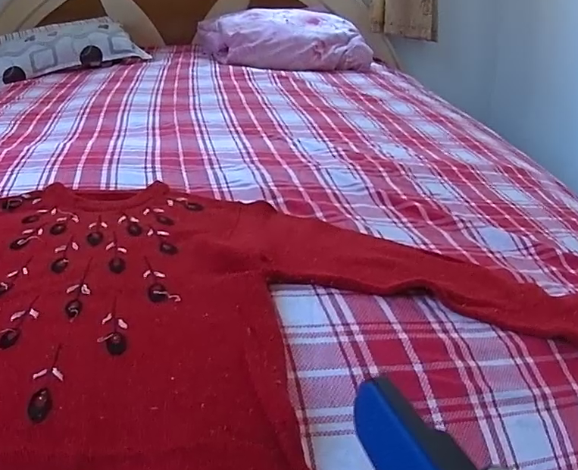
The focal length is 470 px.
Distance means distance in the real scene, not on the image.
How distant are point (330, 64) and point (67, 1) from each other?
113.8cm

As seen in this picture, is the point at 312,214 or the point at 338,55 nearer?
the point at 312,214

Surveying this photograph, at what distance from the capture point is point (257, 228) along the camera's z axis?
0.56 meters

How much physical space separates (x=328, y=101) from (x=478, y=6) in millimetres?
1486

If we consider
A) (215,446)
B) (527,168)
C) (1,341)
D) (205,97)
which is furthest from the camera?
(205,97)

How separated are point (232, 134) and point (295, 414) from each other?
66.5cm

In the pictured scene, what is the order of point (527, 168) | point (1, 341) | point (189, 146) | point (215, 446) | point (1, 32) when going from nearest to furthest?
1. point (215, 446)
2. point (1, 341)
3. point (189, 146)
4. point (527, 168)
5. point (1, 32)

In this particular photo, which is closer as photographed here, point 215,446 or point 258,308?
point 215,446

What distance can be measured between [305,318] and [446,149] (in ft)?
2.16

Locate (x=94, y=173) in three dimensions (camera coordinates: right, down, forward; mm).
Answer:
(-296, -98, 667)

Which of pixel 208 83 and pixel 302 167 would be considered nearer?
pixel 302 167

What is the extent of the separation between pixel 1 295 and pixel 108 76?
1086mm

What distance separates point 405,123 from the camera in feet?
3.48

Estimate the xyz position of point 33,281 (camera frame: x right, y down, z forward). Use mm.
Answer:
(-262, 49, 428)

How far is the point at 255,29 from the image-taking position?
58.10 inches

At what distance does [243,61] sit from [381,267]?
1.15 meters

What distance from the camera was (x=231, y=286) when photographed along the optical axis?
1.457 ft

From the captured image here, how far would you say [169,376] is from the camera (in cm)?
34.4

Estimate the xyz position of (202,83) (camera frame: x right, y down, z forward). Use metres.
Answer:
(-0.225, -0.424, 1.233)

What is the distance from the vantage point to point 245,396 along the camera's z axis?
33.3cm

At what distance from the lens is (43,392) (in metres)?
0.31

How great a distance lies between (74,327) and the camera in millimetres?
379

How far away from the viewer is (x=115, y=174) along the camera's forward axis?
2.200ft
